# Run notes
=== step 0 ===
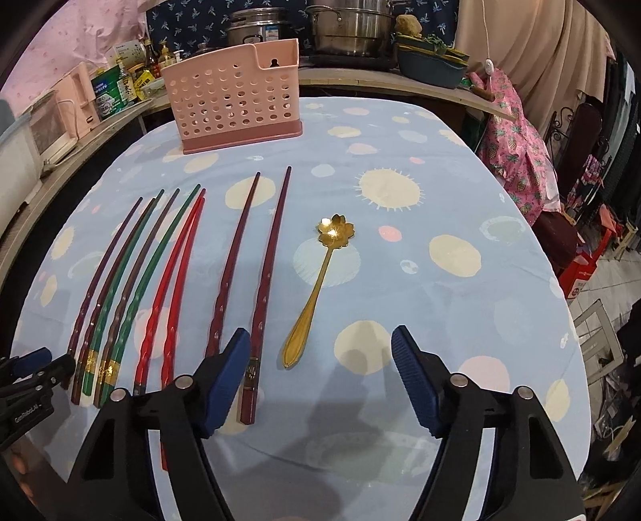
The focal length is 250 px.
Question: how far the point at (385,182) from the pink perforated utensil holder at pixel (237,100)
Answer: 220 millimetres

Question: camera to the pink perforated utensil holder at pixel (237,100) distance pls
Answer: 254 millimetres

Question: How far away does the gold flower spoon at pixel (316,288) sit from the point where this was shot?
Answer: 167 millimetres

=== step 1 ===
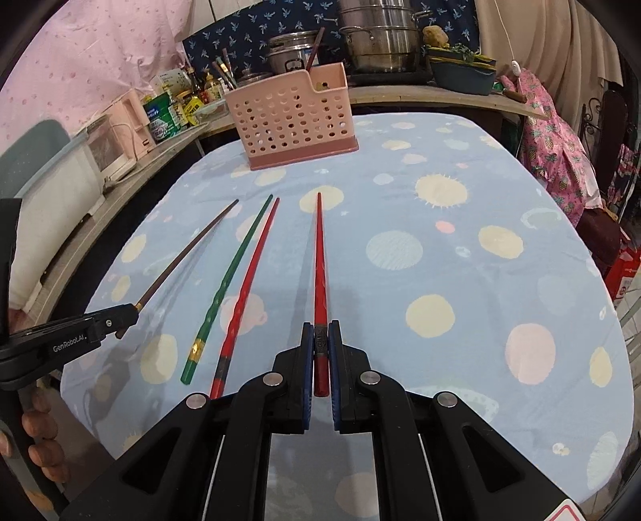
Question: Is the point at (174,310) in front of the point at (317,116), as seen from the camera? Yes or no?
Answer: Yes

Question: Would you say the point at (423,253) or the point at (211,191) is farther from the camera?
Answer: The point at (211,191)

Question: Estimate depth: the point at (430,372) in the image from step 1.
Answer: 135 millimetres

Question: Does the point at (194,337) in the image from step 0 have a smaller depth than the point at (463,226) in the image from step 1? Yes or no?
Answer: Yes

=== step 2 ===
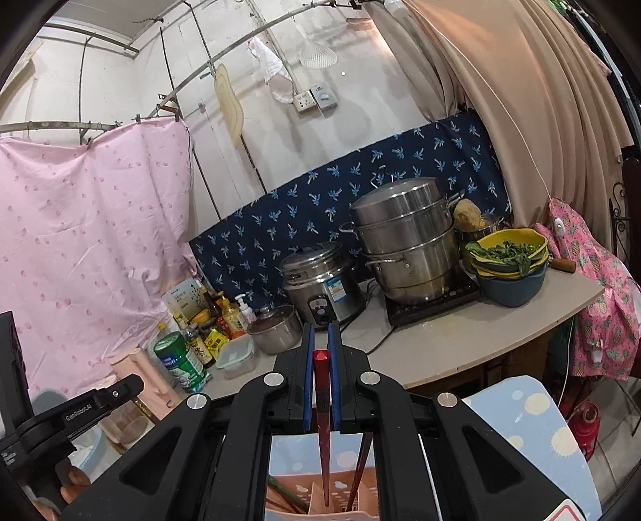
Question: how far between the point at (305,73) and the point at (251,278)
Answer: 1024 millimetres

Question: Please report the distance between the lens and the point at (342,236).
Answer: 996 millimetres

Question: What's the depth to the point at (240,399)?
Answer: 66 millimetres

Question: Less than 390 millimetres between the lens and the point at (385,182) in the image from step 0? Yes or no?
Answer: Yes

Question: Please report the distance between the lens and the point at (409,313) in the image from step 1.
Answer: 165 millimetres

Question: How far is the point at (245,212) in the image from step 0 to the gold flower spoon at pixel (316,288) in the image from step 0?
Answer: 102 millimetres

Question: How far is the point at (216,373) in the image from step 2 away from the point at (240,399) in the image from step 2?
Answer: 917 millimetres

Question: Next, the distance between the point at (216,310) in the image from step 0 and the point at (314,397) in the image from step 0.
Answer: 85 millimetres

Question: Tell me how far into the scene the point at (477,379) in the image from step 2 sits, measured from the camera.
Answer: 591 millimetres

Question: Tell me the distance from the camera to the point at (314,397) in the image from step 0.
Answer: 125 millimetres

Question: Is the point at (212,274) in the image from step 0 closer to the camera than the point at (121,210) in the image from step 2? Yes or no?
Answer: Yes

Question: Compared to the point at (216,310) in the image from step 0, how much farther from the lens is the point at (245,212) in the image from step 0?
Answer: 57 millimetres

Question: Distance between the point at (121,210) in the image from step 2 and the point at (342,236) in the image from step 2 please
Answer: 952 millimetres

